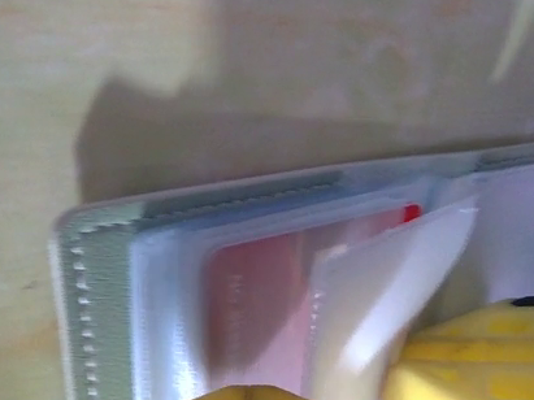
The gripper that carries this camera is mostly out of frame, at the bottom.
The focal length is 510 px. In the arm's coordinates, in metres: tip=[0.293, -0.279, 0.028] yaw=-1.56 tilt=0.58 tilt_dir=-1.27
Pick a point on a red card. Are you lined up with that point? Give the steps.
Red card: pixel (256, 300)
Going straight down, the gripper lands at: (236, 368)
Gap right in the image ≈ 0.004 m
Gap up in the image ≈ 0.014 m
Image right, in the arm's axes = (cos(yaw), sin(yaw)) = (cos(-1.56), sin(-1.56)) = (0.011, -1.000)
Image up, in the arm's axes = (-sin(yaw), cos(yaw)) = (1.000, 0.011)
Move = gap right × image right + gap up × image up = 0.004 × (0.011, -1.000) + 0.014 × (1.000, 0.011) = (0.014, -0.004) m
Goal = tip + move = (0.293, -0.279) + (0.014, -0.004) = (0.307, -0.283) m
Distance to move = √(0.014² + (-0.004)²) = 0.015 m
Lined up (within 0.02 m)? 0.015 < 0.02, so yes
